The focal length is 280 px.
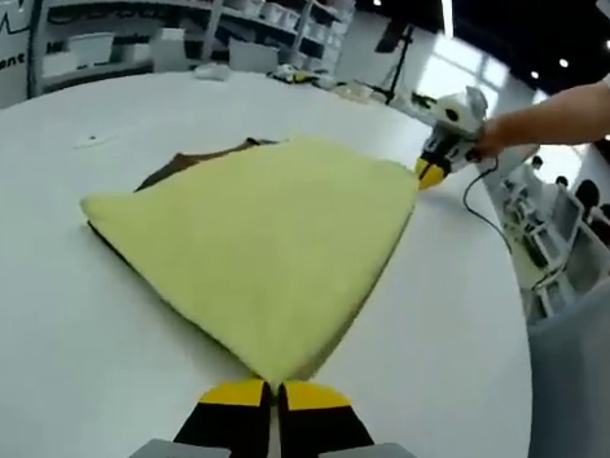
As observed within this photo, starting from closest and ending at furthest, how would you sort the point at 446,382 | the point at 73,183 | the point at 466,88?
the point at 446,382 → the point at 73,183 → the point at 466,88

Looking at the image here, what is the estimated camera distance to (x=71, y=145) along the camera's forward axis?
0.254 meters

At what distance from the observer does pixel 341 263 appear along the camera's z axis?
198mm

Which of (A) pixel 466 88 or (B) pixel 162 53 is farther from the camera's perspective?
(B) pixel 162 53

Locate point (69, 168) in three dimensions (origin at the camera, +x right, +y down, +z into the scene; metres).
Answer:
(-0.254, -0.075, 0.214)

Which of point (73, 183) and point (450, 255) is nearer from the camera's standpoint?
point (73, 183)

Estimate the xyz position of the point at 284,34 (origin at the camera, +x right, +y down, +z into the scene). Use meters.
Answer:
(-0.211, -2.843, 3.254)

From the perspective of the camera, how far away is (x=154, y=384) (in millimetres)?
102

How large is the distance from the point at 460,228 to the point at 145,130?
485mm

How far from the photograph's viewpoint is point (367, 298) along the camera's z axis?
195mm

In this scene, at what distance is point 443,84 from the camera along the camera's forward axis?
4.621 meters

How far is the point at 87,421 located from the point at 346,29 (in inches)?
227.80

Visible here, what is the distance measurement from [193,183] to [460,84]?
6.205 m

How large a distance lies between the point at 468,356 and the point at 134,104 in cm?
64.6

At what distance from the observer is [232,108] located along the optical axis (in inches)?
20.54

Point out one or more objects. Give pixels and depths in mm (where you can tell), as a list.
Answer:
- dark brown template (196, 161): 274 mm
- pale yellow fleece garment (264, 237): 190 mm
- grey chair (595, 373)

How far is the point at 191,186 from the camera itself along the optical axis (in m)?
0.223

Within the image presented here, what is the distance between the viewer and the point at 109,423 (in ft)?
0.250
